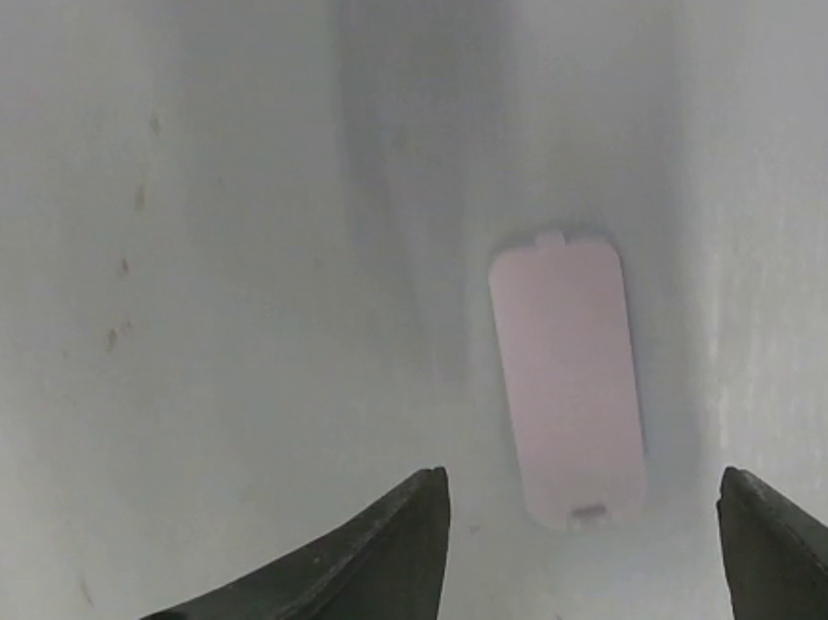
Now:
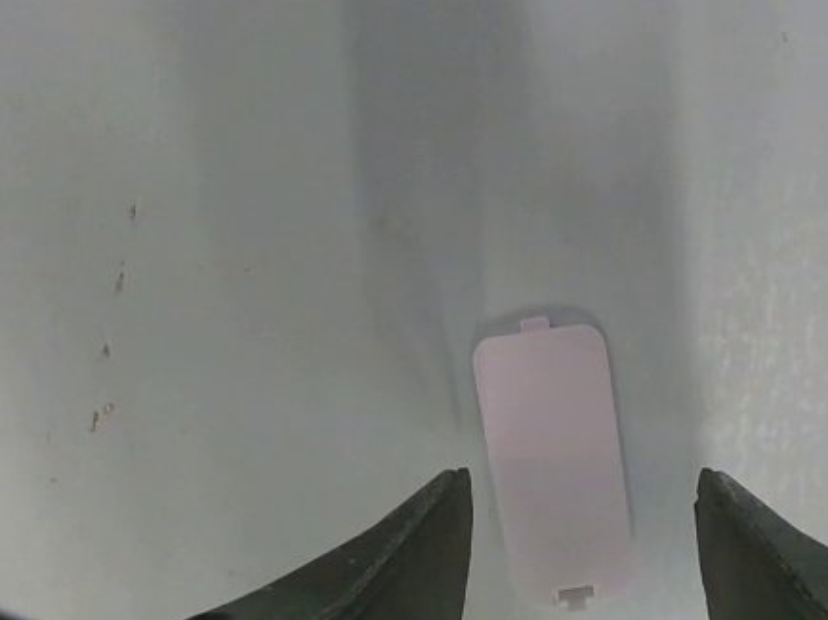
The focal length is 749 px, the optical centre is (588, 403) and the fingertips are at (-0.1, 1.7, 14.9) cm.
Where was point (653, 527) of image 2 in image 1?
[666, 447]
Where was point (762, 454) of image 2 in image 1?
[772, 375]
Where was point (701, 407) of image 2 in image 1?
[712, 326]
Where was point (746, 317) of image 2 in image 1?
[758, 235]
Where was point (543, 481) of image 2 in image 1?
[557, 400]
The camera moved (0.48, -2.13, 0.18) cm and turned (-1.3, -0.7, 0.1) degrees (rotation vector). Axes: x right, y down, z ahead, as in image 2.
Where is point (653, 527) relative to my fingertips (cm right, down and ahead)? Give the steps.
Same point in image 1: (666, 447)
Lens distortion: small
Without the rotation = (666, 447) rotated by (1.3, 0.7, -0.1) degrees = (675, 430)
Disparity in y = 430 − 527 = -97 px
Pixels from centre = 430 − 403 = 27 px
Depth = (focal length × move down − pixels from centre × move ahead) / disparity = (749 × (-2.13) − 27 × 0.18) / (-97) = (-1595.37 − 4.86) / (-97) = -1600.23 / (-97) = 16.5 cm
Right of the camera = (x − centre x) × depth / focal length = (653 − 588) × 16.5 / 749 = 1.4 cm
Down from the camera = (y − centre y) × depth / focal length = (527 − 403) × 16.5 / 749 = 2.7 cm
From the fingertips = (right, down, depth) − fingertips = (1.4, 2.7, 16.5) − (-0.1, 1.7, 14.9) = (1.5, 1.0, 1.6) cm
If I closed now, would that point be between the fingertips? no
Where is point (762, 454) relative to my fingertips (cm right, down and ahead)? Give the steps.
Same point in image 1: (772, 375)
Lens distortion: small
Without the rotation = (772, 375) rotated by (1.3, 0.7, -0.1) degrees = (782, 358)
Disparity in y = 358 − 454 = -96 px
Pixels from centre = 358 − 403 = -45 px
Depth = (focal length × move down − pixels from centre × move ahead) / disparity = (749 × (-2.13) − (-45) × 0.18) / (-96) = (-1595.37 − (-8.1)) / (-96) = -1587.27 / (-96) = 16.5 cm
Right of the camera = (x − centre x) × depth / focal length = (762 − 588) × 16.5 / 749 = 3.8 cm
Down from the camera = (y − centre y) × depth / focal length = (454 − 403) × 16.5 / 749 = 1.1 cm
From the fingertips = (right, down, depth) − fingertips = (3.8, 1.1, 16.5) − (-0.1, 1.7, 14.9) = (3.9, -0.6, 1.6) cm
If I closed now, would that point be between the fingertips? maybe
